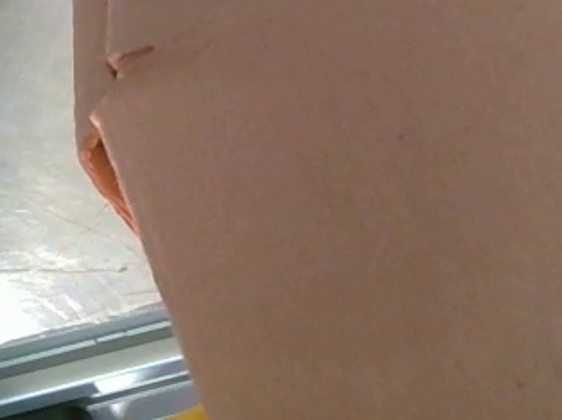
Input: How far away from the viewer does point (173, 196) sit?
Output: 65 mm.
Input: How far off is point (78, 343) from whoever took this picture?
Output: 253 mm.
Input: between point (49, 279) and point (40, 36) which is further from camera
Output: Point (49, 279).
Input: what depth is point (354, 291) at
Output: 66 mm.
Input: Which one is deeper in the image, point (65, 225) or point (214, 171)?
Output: Point (65, 225).
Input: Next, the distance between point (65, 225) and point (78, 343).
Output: 63 mm.
